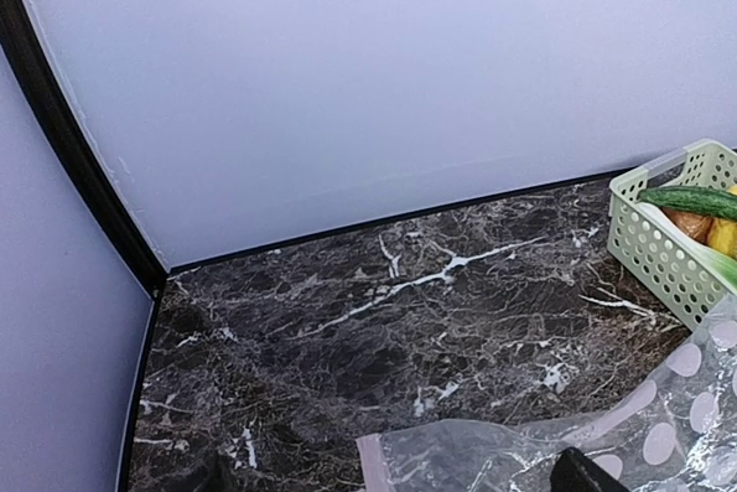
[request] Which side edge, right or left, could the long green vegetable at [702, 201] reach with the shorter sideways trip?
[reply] right
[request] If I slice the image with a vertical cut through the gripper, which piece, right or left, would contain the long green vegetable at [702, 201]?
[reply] right
